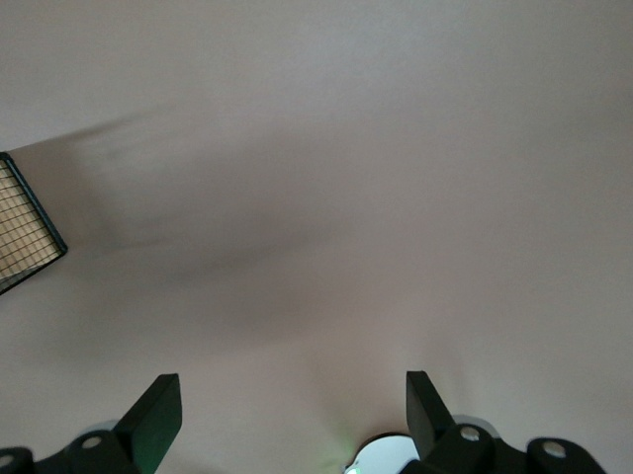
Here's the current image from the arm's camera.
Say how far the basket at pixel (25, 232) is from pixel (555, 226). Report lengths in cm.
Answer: Close to 76.8 cm.
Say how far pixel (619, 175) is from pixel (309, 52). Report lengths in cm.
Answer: Close to 47.2 cm.
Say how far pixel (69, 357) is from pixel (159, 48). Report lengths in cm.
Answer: Close to 51.6 cm.
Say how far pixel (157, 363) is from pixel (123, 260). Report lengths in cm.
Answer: Close to 19.3 cm.
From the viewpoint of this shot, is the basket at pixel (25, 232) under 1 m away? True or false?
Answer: true
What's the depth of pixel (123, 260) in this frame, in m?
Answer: Roughly 0.576 m from the viewpoint.
